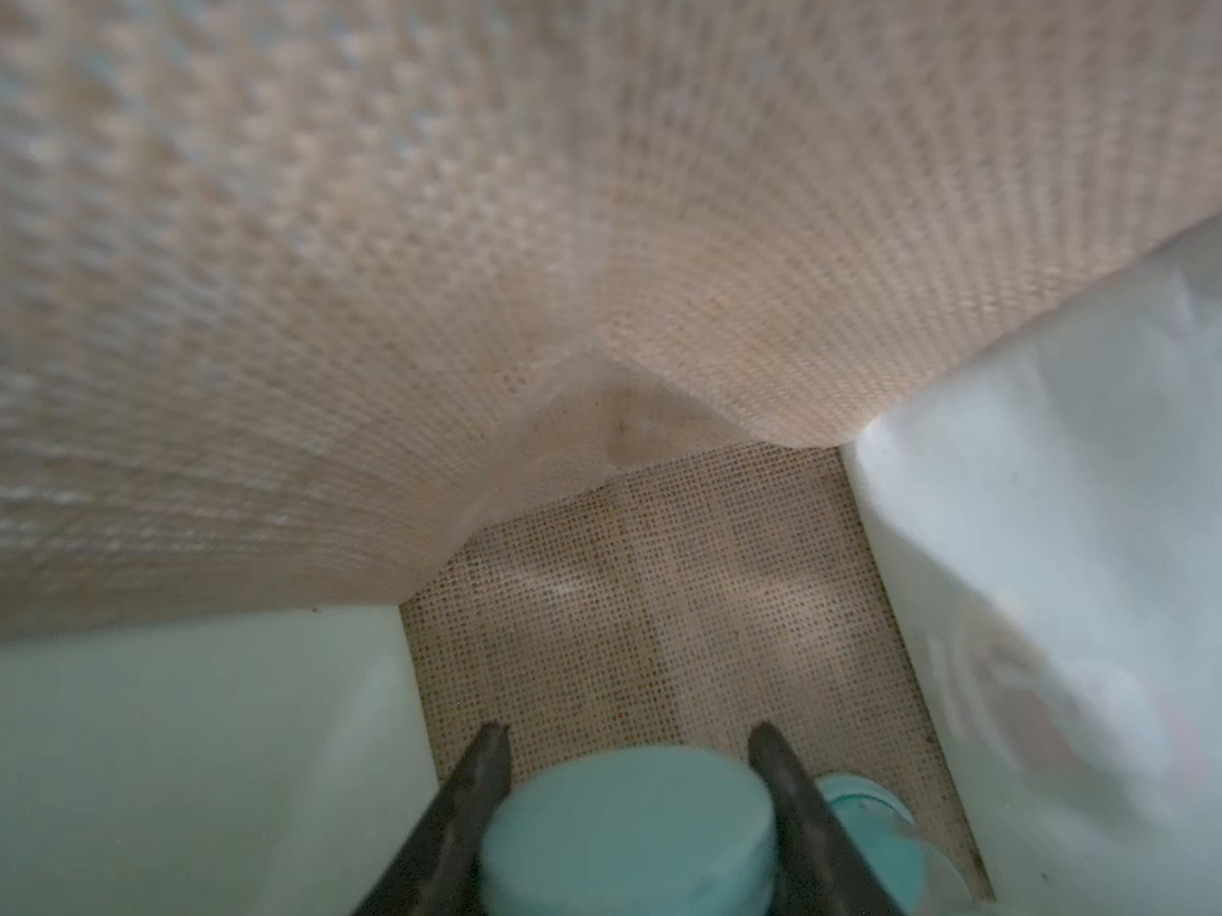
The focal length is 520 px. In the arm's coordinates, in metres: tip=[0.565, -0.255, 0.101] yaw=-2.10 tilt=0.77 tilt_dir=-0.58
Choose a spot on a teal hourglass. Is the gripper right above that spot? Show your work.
Teal hourglass: pixel (626, 827)
Where the gripper would land: (640, 747)
Error right in the picture ≈ -0.003 m
Error up in the picture ≈ -0.005 m
Picture right, in the arm's axes = (cos(yaw), sin(yaw)) = (cos(-2.10), sin(-2.10)) = (-0.505, -0.863)
Picture up, in the arm's axes = (-sin(yaw), cos(yaw)) = (0.863, -0.505)
Move = error right * picture right + error up * picture up = -0.003 * (-0.505, -0.863) + (-0.005) * (0.863, -0.505) = (-0.003, 0.005) m
Target = tip + move = (0.565, -0.255) + (-0.003, 0.005) = (0.562, -0.250) m
Distance to move = sqrt((-0.003)^2 + 0.005^2) = 0.006 m
Lined up (within 0.02 m)? 0.006 < 0.02, so yes
